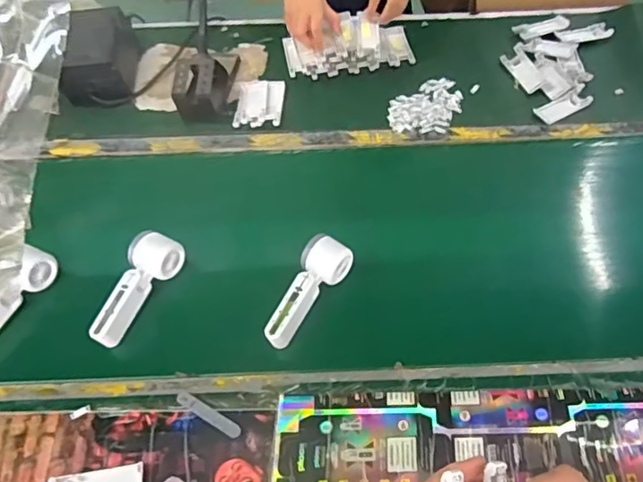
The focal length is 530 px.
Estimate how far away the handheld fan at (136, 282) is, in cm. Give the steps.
Endpoints: (166, 235), (110, 348)
Real span ~ 17.6 cm
Apparent span = sqrt((166 - 110)**2 + (348 - 235)**2) = 126 px
Depth = focal length * real span / apparent span = 530 * 17.6 / 126 = 74.0 cm
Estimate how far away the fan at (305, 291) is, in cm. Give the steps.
Endpoints: (339, 241), (269, 343)
Real span ~ 17.1 cm
Apparent span = sqrt((339 - 269)**2 + (343 - 241)**2) = 124 px
Depth = focal length * real span / apparent span = 530 * 17.1 / 124 = 73.1 cm
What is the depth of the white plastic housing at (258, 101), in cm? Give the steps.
Endpoints: (237, 104), (283, 104)
Real span ~ 8.3 cm
Apparent span = 283 - 237 = 46 px
Depth = focal length * real span / apparent span = 530 * 8.3 / 46 = 95.6 cm
